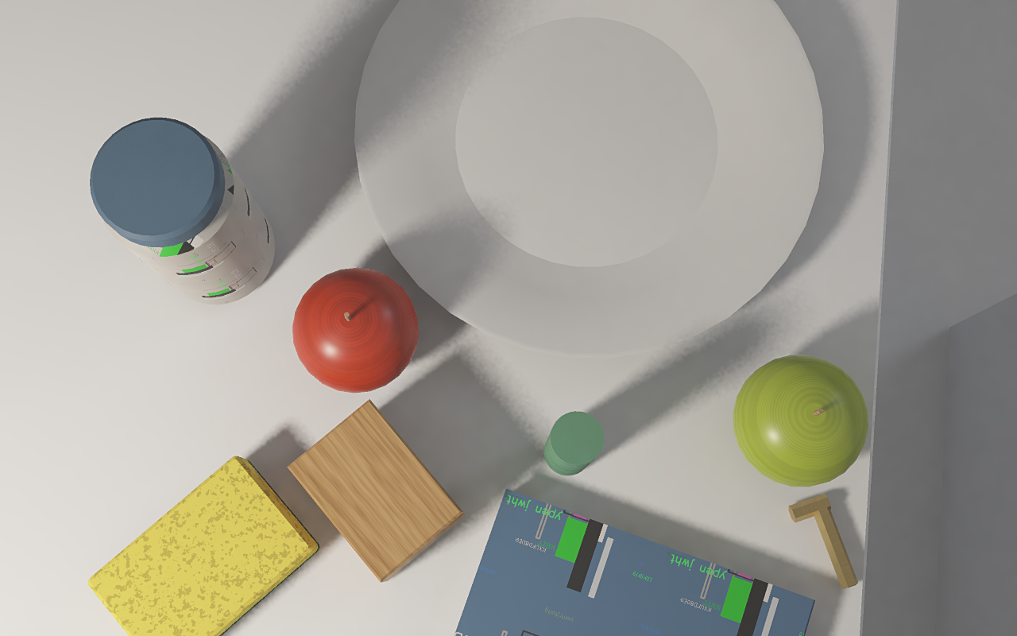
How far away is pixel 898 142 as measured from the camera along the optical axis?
160.9cm

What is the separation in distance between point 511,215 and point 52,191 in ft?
0.847

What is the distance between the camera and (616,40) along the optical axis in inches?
27.02

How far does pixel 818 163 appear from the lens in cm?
65.2

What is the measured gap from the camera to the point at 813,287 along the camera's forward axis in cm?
66.3

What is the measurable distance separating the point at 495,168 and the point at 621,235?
0.080 m

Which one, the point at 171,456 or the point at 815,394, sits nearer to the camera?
the point at 815,394

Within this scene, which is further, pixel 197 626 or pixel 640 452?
pixel 640 452

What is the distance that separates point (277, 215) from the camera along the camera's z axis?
2.191ft

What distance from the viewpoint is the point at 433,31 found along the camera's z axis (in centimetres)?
67.4

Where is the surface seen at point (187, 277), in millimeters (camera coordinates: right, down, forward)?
(-159, -20, 589)

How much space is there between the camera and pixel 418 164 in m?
0.663

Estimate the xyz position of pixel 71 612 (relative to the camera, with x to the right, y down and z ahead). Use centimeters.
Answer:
(-22.9, 15.4, 62.4)

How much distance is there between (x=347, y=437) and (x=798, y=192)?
10.88 inches

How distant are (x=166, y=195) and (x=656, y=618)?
320 mm

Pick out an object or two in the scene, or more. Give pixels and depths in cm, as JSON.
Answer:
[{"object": "block", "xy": [376, 491], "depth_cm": 59.4}, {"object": "cylinder", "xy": [574, 443], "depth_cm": 56.8}]

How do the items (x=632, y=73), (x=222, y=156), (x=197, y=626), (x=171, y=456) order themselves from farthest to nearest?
1. (x=632, y=73)
2. (x=171, y=456)
3. (x=197, y=626)
4. (x=222, y=156)

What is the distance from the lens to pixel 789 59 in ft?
2.186
